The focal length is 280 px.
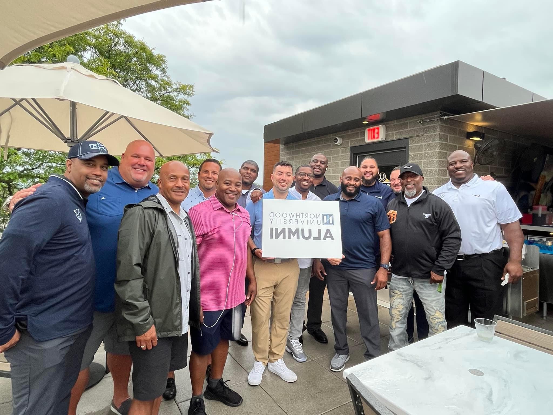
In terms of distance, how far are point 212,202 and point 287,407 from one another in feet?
6.11

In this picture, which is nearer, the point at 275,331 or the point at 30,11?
the point at 30,11

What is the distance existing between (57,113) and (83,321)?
2.66m

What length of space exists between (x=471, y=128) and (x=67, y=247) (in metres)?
5.95

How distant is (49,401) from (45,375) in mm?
135

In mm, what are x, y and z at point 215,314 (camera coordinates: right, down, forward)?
(-490, 864, 2279)

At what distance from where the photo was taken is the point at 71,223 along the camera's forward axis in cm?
158

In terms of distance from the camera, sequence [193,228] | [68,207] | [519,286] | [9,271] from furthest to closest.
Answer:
[519,286]
[193,228]
[68,207]
[9,271]

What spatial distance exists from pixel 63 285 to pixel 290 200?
195 centimetres

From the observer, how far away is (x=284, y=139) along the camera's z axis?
763 centimetres

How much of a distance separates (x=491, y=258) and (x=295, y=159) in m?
5.63

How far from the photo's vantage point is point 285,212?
2877mm

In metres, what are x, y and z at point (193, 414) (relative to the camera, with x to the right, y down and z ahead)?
(-0.65, 1.62, 2.21)

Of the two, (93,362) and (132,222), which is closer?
(132,222)

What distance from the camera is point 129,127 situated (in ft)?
11.5

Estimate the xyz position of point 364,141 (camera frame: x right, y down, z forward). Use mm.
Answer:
(1864, -1404, 6023)

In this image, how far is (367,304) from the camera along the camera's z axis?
296cm

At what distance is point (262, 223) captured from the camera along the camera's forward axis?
281 centimetres

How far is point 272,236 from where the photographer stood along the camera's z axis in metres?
2.76

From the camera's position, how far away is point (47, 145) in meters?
3.62

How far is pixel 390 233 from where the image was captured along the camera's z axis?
3.01m

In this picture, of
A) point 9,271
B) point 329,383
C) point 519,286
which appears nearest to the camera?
point 9,271

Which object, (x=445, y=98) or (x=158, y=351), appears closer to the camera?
(x=158, y=351)
